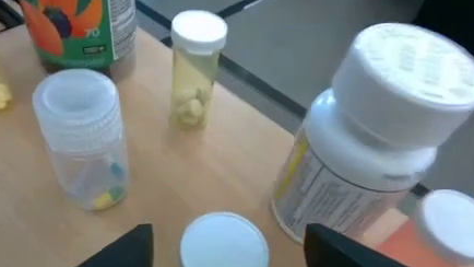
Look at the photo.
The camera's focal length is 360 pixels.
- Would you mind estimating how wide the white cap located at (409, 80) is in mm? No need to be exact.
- 42 mm.
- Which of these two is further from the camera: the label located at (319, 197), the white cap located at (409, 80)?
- The label.
